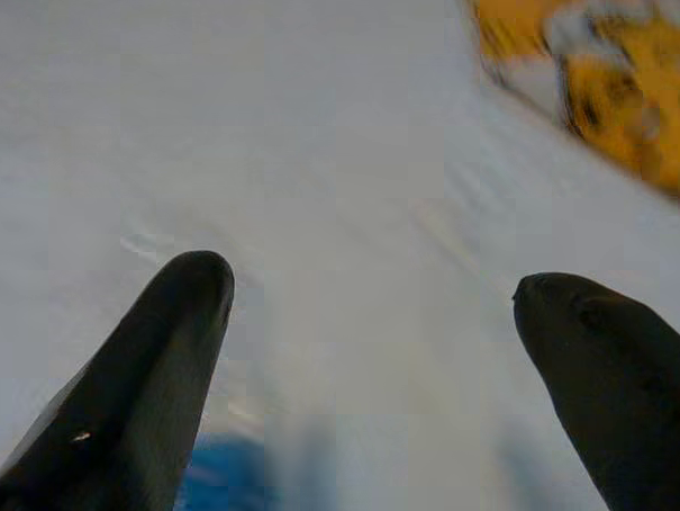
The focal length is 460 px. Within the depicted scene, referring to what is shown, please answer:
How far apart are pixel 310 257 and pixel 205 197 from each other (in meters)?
0.080

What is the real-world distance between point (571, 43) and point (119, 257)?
1.226 feet

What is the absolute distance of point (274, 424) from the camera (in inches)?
6.72

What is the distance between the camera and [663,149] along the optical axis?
0.906 ft

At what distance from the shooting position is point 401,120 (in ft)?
1.052

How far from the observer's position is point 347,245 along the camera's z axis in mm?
236

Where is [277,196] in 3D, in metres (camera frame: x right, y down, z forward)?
(-0.037, -0.034, 0.264)

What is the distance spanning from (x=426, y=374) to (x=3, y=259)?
218 mm

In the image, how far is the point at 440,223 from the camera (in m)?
0.248

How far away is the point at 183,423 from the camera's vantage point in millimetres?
75

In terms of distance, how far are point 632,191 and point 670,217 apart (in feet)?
0.080

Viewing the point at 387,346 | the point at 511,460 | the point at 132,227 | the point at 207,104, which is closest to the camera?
the point at 511,460

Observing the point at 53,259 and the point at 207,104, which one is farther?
the point at 207,104

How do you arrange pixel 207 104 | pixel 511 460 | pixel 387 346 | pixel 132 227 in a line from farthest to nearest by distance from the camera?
1. pixel 207 104
2. pixel 132 227
3. pixel 387 346
4. pixel 511 460

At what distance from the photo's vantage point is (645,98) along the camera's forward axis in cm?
29.6

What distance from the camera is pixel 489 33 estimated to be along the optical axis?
411 mm

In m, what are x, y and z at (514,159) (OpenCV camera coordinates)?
(0.110, -0.060, 0.288)

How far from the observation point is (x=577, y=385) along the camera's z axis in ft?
0.269

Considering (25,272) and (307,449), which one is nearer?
(307,449)

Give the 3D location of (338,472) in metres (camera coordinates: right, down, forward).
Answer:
(0.000, 0.077, 0.163)

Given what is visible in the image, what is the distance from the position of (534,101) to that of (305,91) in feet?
0.561

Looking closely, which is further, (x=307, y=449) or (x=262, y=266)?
(x=262, y=266)

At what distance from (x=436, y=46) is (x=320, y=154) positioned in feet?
0.625
